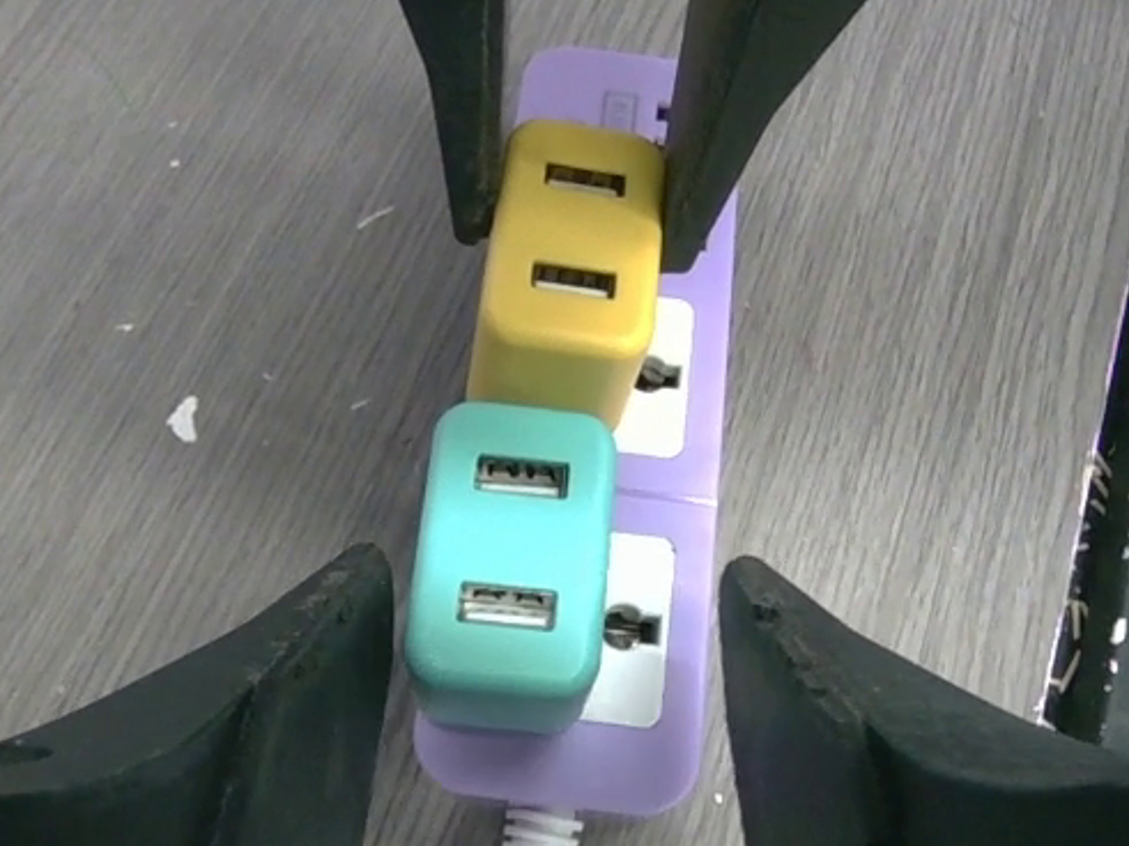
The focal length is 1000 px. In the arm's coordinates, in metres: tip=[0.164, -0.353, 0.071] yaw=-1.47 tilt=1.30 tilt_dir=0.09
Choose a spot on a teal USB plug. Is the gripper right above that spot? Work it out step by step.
Teal USB plug: pixel (511, 555)
Spot straight below the gripper: (553, 576)
Error right in the image: about -0.006 m
Error up in the image: about -0.005 m, after correcting for the viewing angle (in raw pixels, the point is above the landing spot)
Image right, in the arm's axes = (cos(yaw), sin(yaw)) = (cos(-1.47), sin(-1.47)) = (0.101, -0.995)
Image up, in the arm's axes = (-sin(yaw), cos(yaw)) = (0.995, 0.101)
Move = error right * image right + error up * image up = -0.006 * (0.101, -0.995) + (-0.005) * (0.995, 0.101) = (-0.006, 0.005) m
Goal = tip + move = (0.164, -0.353) + (-0.006, 0.005) = (0.158, -0.348) m
Length of the move = sqrt((-0.006)^2 + 0.005^2) = 0.008 m
Lined up (within 0.02 m)? 0.008 < 0.02, so yes
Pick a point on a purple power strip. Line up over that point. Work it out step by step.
Purple power strip: pixel (601, 771)
Spot straight below the gripper: (553, 576)
Error right in the image: about 0.010 m
Error up in the image: about -0.025 m
Image right, in the arm's axes = (cos(yaw), sin(yaw)) = (cos(-1.47), sin(-1.47)) = (0.101, -0.995)
Image up, in the arm's axes = (-sin(yaw), cos(yaw)) = (0.995, 0.101)
Move = error right * image right + error up * image up = 0.010 * (0.101, -0.995) + (-0.025) * (0.995, 0.101) = (-0.024, -0.012) m
Goal = tip + move = (0.164, -0.353) + (-0.024, -0.012) = (0.140, -0.365) m
Length of the move = sqrt((-0.024)^2 + (-0.012)^2) = 0.027 m
Already lined up (within 0.02 m)? 0.027 >= 0.02, so no
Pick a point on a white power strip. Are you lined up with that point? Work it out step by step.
White power strip: pixel (628, 693)
Spot straight below the gripper: (553, 576)
Error right in the image: about 0.014 m
Error up in the image: about -0.012 m
Image right, in the arm's axes = (cos(yaw), sin(yaw)) = (cos(-1.47), sin(-1.47)) = (0.101, -0.995)
Image up, in the arm's axes = (-sin(yaw), cos(yaw)) = (0.995, 0.101)
Move = error right * image right + error up * image up = 0.014 * (0.101, -0.995) + (-0.012) * (0.995, 0.101) = (-0.011, -0.015) m
Goal = tip + move = (0.164, -0.353) + (-0.011, -0.015) = (0.153, -0.368) m
Length of the move = sqrt((-0.011)^2 + (-0.015)^2) = 0.019 m
Lined up (within 0.02 m)? 0.019 < 0.02, so yes
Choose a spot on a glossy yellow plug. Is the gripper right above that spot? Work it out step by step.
Glossy yellow plug: pixel (573, 237)
Spot straight below the gripper: (553, 576)
Error right in the image: about 0.002 m
Error up in the image: about 0.043 m
Image right, in the arm's axes = (cos(yaw), sin(yaw)) = (cos(-1.47), sin(-1.47)) = (0.101, -0.995)
Image up, in the arm's axes = (-sin(yaw), cos(yaw)) = (0.995, 0.101)
Move = error right * image right + error up * image up = 0.002 * (0.101, -0.995) + 0.043 * (0.995, 0.101) = (0.043, 0.002) m
Goal = tip + move = (0.164, -0.353) + (0.043, 0.002) = (0.207, -0.351) m
Length of the move = sqrt(0.043^2 + 0.002^2) = 0.043 m
Lined up (within 0.02 m)? 0.043 >= 0.02, so no
